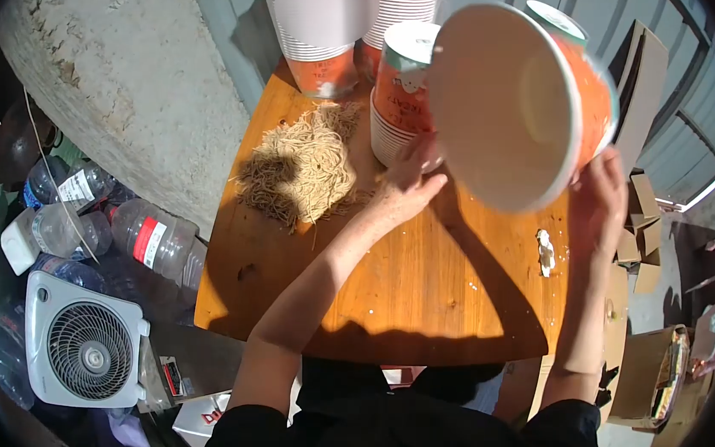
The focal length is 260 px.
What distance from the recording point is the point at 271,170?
497 mm

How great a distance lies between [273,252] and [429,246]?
0.28 meters

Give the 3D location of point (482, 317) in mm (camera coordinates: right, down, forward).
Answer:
(220, 167, 405)

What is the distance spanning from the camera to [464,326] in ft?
1.33

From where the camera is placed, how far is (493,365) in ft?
1.30

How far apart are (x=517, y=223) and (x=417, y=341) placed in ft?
0.98

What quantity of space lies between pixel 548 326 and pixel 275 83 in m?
0.88

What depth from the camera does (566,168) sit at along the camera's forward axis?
0.12 m

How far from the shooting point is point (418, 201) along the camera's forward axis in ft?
1.14

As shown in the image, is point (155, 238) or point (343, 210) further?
point (155, 238)

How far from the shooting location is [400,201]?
0.34m

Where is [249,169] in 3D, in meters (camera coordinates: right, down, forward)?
(-0.232, -0.115, 0.524)

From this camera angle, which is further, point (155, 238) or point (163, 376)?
point (155, 238)

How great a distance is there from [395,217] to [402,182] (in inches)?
1.96

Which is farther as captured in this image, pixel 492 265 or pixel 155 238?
pixel 155 238

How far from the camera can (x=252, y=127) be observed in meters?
0.57

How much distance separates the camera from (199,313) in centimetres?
41.6

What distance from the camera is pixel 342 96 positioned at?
23.28 inches

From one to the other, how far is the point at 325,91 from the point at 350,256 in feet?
1.41

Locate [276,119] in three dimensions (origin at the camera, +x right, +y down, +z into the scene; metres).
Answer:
(-0.198, -0.253, 0.584)

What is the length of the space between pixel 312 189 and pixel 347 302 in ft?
0.70
